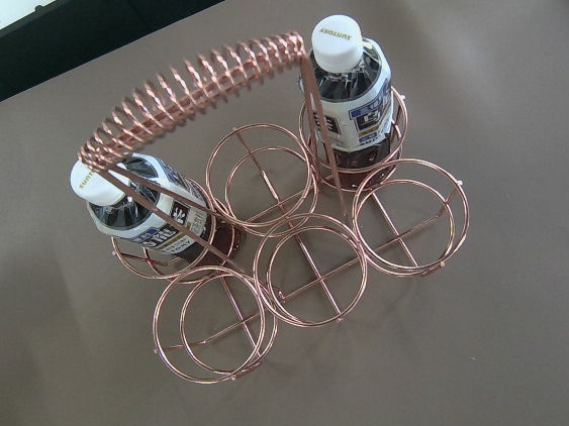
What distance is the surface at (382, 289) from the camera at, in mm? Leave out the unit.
458
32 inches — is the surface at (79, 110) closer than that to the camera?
yes
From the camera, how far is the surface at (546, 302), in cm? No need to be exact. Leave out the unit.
43
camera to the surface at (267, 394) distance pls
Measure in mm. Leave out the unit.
453
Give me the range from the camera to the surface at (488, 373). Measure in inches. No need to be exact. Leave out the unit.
17
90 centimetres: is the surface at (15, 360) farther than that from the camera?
no
